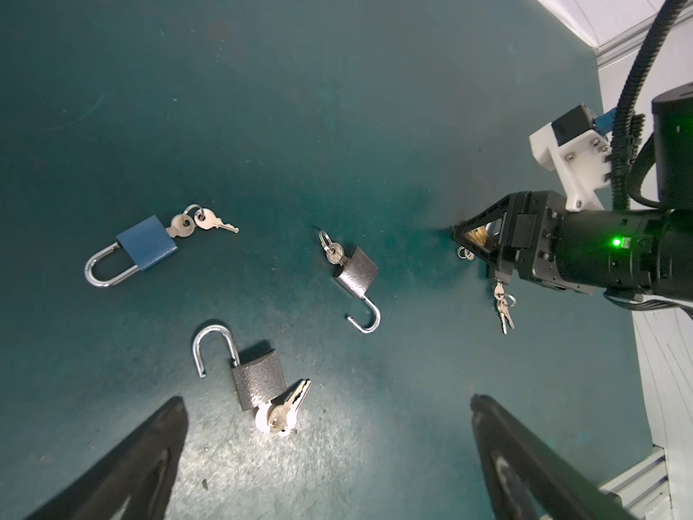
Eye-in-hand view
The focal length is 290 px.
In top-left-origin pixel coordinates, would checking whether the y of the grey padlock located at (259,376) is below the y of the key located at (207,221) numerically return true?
No

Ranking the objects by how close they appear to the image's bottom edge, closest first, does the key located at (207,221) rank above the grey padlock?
No

